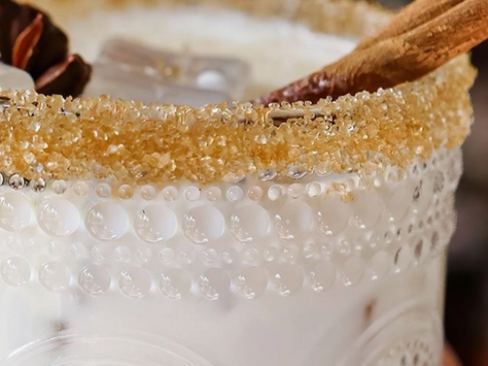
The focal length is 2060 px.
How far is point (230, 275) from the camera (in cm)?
23.7
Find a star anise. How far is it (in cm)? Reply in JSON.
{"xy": [35, 45], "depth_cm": 26.5}
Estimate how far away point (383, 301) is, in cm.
25.0
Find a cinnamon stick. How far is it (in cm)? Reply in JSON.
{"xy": [411, 40], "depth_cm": 25.6}
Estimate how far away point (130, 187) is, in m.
0.232
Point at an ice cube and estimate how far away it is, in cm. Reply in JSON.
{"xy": [166, 75], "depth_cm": 26.9}
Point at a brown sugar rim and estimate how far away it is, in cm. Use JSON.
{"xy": [104, 123], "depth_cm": 23.0}
